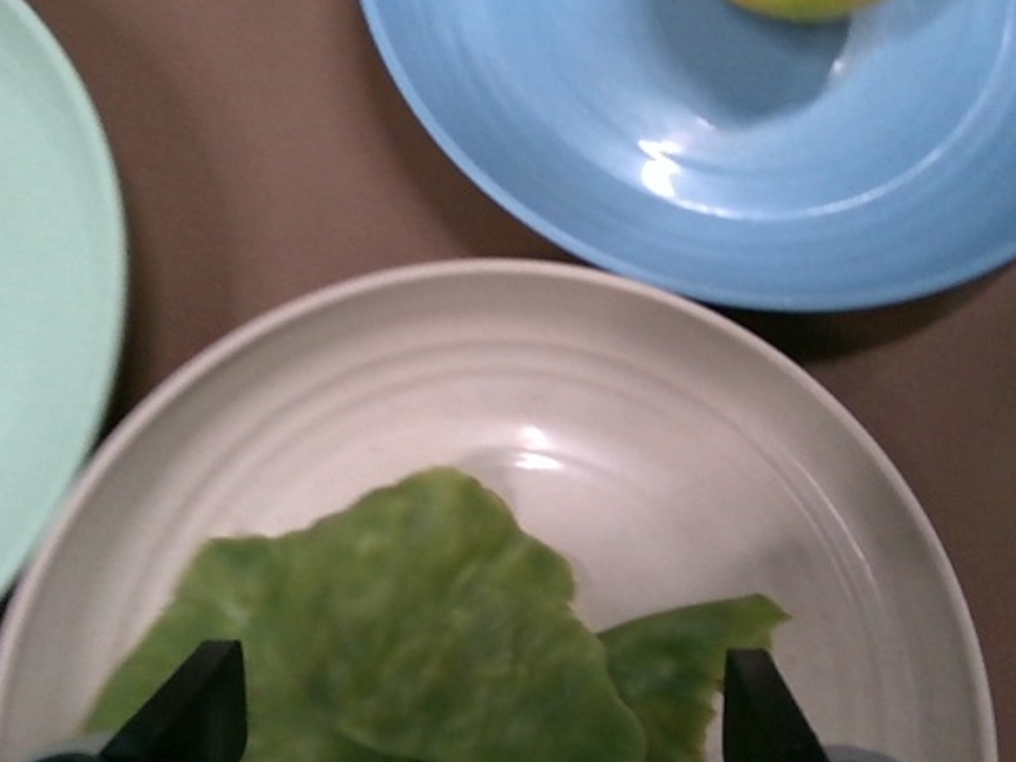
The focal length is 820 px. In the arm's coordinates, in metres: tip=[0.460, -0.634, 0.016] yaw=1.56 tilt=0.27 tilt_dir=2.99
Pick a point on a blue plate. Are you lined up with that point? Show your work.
Blue plate: pixel (715, 153)
Where the gripper would land: (485, 687)
Gap right in the picture ≈ 0.057 m
Gap up in the picture ≈ 0.121 m
Picture right, in the arm's axes = (cos(yaw), sin(yaw)) = (cos(1.56), sin(1.56)) = (0.011, 1.000)
Picture up, in the arm's axes = (-sin(yaw), cos(yaw)) = (-1.000, 0.011)
Move = gap right * picture right + gap up * picture up = 0.057 * (0.011, 1.000) + 0.121 * (-1.000, 0.011) = (-0.120, 0.058) m
New position = tip + move = (0.460, -0.634) + (-0.120, 0.058) = (0.340, -0.576) m
Distance to move = sqrt((-0.120)^2 + 0.058^2) = 0.133 m
Lined up (within 0.02 m)? 0.133 >= 0.02, so no
